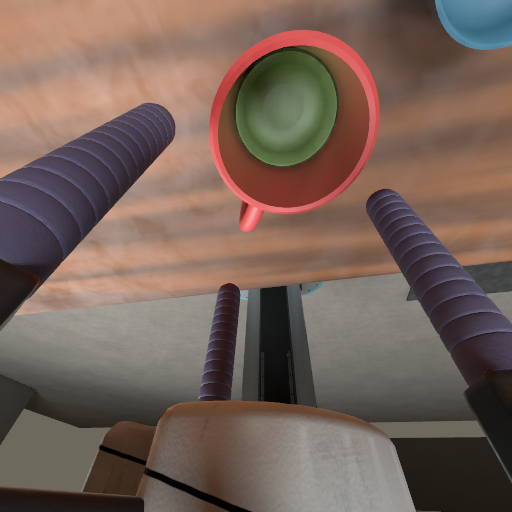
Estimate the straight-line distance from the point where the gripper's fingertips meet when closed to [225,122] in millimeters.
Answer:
52

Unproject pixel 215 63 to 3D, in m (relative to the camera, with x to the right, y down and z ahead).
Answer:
(-0.027, -0.128, 0.157)

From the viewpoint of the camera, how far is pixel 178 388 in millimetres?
3046

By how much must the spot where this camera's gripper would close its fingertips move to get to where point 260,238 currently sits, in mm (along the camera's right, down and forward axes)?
(4, 4, 117)

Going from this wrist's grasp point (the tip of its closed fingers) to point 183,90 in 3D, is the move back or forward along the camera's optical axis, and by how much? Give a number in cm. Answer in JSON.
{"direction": "forward", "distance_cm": 2.8}

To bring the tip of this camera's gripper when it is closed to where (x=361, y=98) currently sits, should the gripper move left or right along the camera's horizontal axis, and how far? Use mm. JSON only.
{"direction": "right", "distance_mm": 45}

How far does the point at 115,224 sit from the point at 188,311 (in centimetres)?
171.5

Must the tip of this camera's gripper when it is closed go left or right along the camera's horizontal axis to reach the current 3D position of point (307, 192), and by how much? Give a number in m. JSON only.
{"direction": "right", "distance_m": 0.029}

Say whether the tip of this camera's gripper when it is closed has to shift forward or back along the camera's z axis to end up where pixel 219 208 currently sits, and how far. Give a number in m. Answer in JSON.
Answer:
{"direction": "forward", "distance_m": 0.093}

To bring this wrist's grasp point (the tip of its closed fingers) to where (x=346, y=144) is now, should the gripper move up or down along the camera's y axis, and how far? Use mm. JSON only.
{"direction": "up", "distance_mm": 38}

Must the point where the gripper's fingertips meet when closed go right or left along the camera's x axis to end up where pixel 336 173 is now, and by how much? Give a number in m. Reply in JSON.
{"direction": "right", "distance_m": 0.043}

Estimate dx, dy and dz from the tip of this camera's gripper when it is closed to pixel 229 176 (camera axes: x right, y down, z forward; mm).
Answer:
(-15, -17, -18)

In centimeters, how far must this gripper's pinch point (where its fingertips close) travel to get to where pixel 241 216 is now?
3.4

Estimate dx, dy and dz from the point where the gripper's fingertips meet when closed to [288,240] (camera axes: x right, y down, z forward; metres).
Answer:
(0.034, 0.006, 0.118)

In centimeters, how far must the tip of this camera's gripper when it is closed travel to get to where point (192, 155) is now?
10.1

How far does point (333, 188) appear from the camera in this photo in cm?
12.6

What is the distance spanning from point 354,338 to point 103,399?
363.9cm

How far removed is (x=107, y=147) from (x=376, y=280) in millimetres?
1715

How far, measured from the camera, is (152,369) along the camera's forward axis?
265.0 cm

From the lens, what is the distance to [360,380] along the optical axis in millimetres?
2704
